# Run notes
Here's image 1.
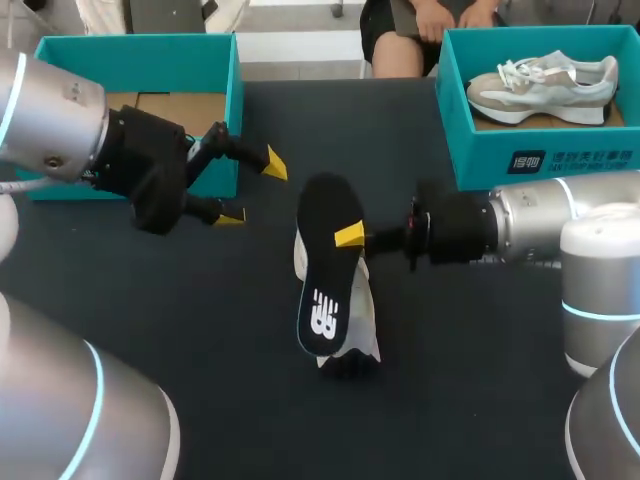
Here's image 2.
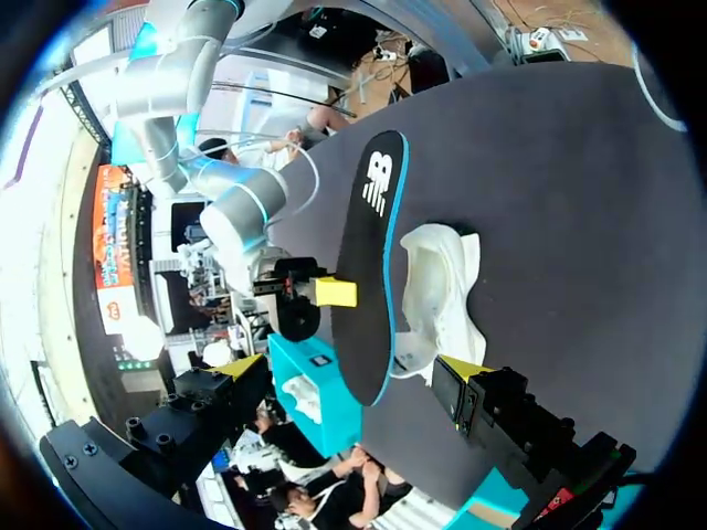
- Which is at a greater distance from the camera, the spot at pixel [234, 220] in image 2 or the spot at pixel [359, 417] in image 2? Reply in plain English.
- the spot at pixel [359, 417] in image 2
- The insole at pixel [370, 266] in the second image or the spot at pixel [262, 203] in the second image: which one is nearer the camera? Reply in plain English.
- Closer: the insole at pixel [370, 266] in the second image
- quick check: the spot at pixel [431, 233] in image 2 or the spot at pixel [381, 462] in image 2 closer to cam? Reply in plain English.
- The spot at pixel [431, 233] in image 2 is in front.
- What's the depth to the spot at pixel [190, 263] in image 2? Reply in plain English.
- Looks like 261.1 centimetres.
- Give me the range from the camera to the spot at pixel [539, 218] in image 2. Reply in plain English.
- Close to 24.1 centimetres.
